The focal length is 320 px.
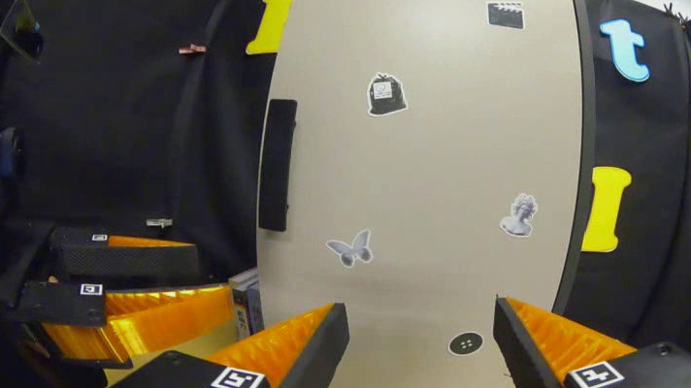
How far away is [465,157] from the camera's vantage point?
275 mm

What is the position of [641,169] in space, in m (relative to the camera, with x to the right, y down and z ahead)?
(0.890, -0.061, 0.628)

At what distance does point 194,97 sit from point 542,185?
1.063 m

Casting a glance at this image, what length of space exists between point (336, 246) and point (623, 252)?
931mm

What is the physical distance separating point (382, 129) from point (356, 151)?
3.5 cm

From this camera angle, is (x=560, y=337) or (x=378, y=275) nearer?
(x=560, y=337)

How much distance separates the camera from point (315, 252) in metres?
0.311

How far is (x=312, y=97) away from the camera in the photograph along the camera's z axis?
30.3 cm

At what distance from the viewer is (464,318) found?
28.6 centimetres

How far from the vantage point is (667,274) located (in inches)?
22.69

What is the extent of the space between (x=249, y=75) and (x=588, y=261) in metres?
1.245

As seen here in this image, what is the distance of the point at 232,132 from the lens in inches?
35.89

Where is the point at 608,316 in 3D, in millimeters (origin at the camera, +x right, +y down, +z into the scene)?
(821, 506, 676)

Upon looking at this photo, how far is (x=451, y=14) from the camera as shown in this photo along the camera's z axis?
26.8cm

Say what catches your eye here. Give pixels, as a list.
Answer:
- long dark handle (277, 165)

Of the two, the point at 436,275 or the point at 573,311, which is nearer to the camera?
the point at 436,275

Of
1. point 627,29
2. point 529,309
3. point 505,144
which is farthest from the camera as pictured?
point 627,29

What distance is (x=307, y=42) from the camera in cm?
30.2
